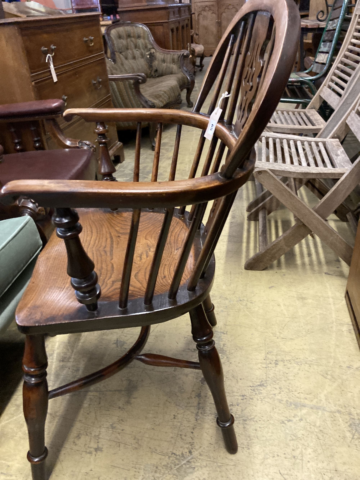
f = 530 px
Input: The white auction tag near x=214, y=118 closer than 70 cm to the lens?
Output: nope
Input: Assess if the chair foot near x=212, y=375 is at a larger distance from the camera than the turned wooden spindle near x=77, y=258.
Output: yep
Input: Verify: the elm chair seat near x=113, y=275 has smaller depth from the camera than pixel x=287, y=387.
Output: yep
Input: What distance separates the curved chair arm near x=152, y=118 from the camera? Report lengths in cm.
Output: 140.8 cm
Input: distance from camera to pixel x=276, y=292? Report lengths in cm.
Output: 192.1 cm
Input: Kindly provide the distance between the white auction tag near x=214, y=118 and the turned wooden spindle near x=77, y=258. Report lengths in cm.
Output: 44.1 cm
